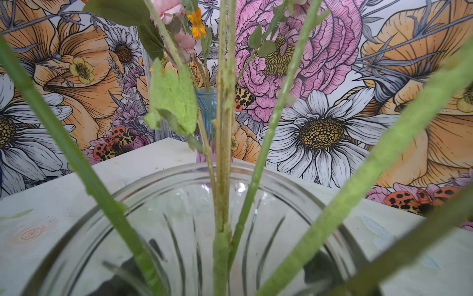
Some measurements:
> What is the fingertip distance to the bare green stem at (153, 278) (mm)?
40 mm
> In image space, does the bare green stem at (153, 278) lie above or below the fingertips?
below
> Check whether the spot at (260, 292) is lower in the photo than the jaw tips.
yes
